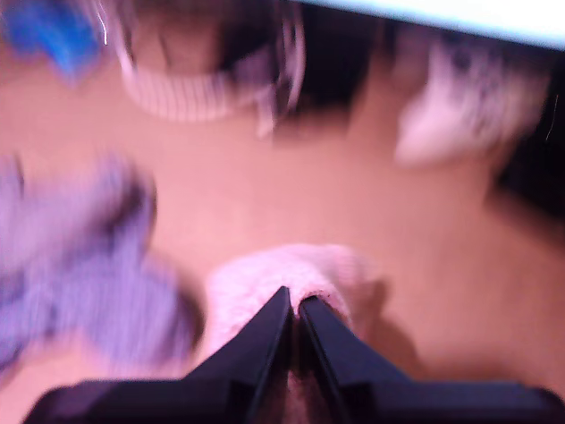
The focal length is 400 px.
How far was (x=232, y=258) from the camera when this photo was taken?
0.369m

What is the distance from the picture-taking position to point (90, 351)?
0.332 meters

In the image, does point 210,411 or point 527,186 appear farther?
point 527,186

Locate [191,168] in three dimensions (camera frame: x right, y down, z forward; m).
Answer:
(-0.094, -0.045, 0.419)

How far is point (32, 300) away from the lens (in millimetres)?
335

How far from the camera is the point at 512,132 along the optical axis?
418 millimetres

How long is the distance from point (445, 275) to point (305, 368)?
0.919ft

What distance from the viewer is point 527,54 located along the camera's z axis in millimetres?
402

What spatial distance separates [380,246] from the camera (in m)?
0.371

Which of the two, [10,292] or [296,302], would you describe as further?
[10,292]

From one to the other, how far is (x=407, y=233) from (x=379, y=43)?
0.257m

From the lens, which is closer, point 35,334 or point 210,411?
point 210,411

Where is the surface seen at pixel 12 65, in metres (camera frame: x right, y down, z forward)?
(-0.328, -0.177, 0.496)

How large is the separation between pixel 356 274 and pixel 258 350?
0.897 ft

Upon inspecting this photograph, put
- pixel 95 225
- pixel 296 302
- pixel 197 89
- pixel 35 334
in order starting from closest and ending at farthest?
pixel 296 302 → pixel 35 334 → pixel 95 225 → pixel 197 89

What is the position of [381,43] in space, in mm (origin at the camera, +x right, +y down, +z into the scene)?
(121, -206, 497)

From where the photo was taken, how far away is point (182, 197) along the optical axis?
15.85 inches

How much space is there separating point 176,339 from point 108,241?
0.118 metres

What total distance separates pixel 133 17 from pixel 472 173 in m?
0.458

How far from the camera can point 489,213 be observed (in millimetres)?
384

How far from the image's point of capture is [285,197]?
40.0 cm

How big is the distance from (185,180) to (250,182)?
66 millimetres

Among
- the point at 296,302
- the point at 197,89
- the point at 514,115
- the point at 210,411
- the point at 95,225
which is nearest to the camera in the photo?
the point at 210,411
